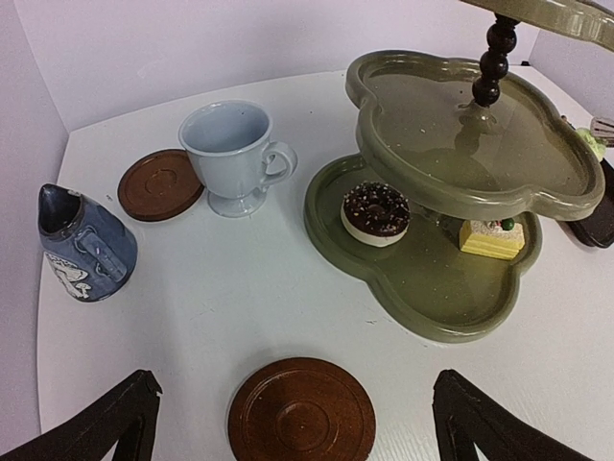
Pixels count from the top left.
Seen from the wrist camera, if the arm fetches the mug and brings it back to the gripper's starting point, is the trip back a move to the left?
no
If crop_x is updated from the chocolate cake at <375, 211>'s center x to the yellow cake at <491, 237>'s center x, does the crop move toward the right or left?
right
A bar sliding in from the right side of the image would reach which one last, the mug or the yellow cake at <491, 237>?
the mug
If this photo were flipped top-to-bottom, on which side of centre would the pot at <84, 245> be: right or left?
left
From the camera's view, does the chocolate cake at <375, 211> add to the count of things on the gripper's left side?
no
